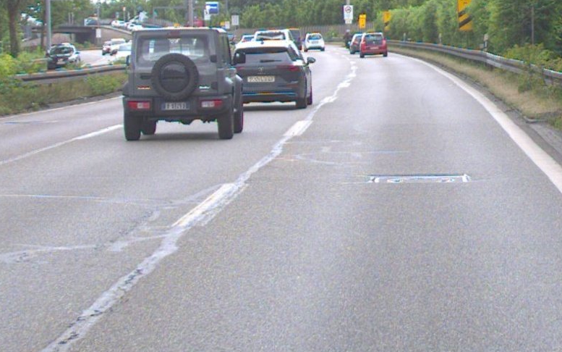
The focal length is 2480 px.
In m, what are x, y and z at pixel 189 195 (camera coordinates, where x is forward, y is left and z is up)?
(24.78, 0.91, -0.19)

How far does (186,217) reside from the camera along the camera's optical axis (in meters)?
21.5

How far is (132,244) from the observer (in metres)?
19.0

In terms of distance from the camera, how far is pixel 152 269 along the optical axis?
16739 millimetres

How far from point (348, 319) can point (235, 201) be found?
32.9 ft

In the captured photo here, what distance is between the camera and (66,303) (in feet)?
47.3

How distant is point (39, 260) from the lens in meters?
17.4

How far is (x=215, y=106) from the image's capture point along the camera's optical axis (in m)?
36.1

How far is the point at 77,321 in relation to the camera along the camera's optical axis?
13.6 meters

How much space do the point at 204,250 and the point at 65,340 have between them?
5473mm

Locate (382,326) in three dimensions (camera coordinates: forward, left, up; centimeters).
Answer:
(1330, -54, -80)

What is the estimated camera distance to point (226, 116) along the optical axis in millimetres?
36507

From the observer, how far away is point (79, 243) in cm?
1886

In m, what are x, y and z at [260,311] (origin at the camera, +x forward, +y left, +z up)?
(14.11, 0.12, -0.76)
